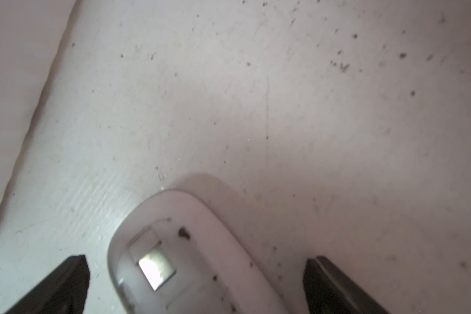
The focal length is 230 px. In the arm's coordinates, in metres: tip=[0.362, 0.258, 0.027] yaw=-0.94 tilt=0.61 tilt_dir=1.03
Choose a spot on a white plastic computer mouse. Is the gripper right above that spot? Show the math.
White plastic computer mouse: at (196, 295)
Where the gripper would land: (202, 270)
Gap right in the image ≈ 0.000 m
Gap up in the image ≈ -0.005 m
Image right, in the arm's axes = (cos(yaw), sin(yaw)) = (cos(-0.94), sin(-0.94)) = (0.590, -0.808)
Image up, in the arm's axes = (-sin(yaw), cos(yaw)) = (0.808, 0.590)
Move = gap right · image right + gap up · image up = 0.000 · (0.590, -0.808) + (-0.005) · (0.808, 0.590) = (-0.004, -0.003) m
New position = tip + move = (0.362, 0.258) + (-0.004, -0.003) = (0.358, 0.255) m
Length of the move = √((-0.004)² + (-0.003)²) = 0.005 m
Lined up (within 0.02 m)? 0.005 < 0.02, so yes
